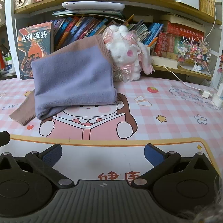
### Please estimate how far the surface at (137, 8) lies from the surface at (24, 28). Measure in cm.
Approximately 48.9 cm

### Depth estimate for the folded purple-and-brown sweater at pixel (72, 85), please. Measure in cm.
Approximately 31.8 cm

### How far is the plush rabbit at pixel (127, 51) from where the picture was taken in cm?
Approximately 33.4 cm

